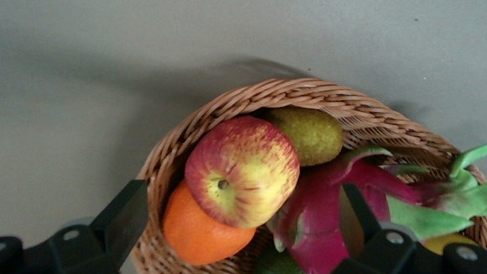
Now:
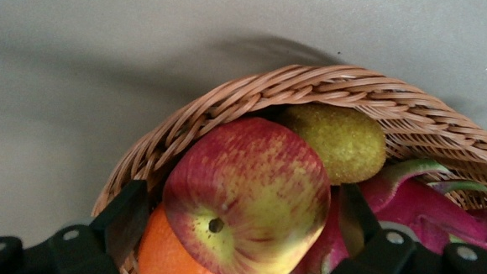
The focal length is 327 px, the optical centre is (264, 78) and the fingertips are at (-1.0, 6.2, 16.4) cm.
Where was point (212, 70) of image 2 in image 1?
[214, 84]
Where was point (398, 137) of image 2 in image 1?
[357, 132]
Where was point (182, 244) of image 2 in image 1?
[199, 204]
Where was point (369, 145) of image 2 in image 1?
[329, 134]
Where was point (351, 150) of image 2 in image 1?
[315, 137]
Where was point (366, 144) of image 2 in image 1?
[326, 134]
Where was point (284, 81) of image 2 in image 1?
[265, 90]
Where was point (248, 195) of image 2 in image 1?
[242, 161]
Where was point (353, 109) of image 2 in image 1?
[318, 110]
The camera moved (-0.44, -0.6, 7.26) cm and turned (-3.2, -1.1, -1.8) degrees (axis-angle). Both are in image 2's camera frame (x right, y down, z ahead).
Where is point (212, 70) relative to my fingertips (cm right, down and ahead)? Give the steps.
In image 1: (214, 84)
Lens distortion: small
Without the rotation = (214, 84) rotated by (3.2, 1.1, 1.8) degrees = (220, 64)
Disparity in x = 220 - 212 = 8 px, too small to triangulate
Depth by eye ≈ 21.6 cm
Right of the camera = (x - centre x) · depth / focal length = (212 - 264) · 21.6 / 327 = -3.4 cm
Down from the camera = (y - centre y) · depth / focal length = (70 - 78) · 21.6 / 327 = -0.5 cm
Offset = (right, down, depth) - fingertips = (-3.4, -0.5, 21.6) - (-1.0, 6.2, 16.4) = (-2.4, -6.7, 5.2) cm
Would closing now pinch that exact spot? no
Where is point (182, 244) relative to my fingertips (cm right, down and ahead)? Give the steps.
In image 1: (199, 204)
Lens distortion: small
Without the rotation = (199, 204) rotated by (3.2, 1.1, 1.8) degrees = (203, 181)
Disparity in y = 181 - 244 = -63 px
Pixels from centre = 181 - 78 = 103 px
Depth = (focal length · move down - pixels from centre · move ahead) / disparity = (327 · (-0.6) - 103 · 7.26) / (-63) = (-196.2 - 747.78) / (-63) = -943.98 / (-63) = 15.0 cm
Right of the camera = (x - centre x) · depth / focal length = (182 - 264) · 15.0 / 327 = -3.8 cm
Down from the camera = (y - centre y) · depth / focal length = (244 - 78) · 15.0 / 327 = 7.6 cm
Offset = (right, down, depth) - fingertips = (-3.8, 7.6, 15.0) - (-1.0, 6.2, 16.4) = (-2.8, 1.4, -1.4) cm
Would closing now pinch that exact spot? maybe
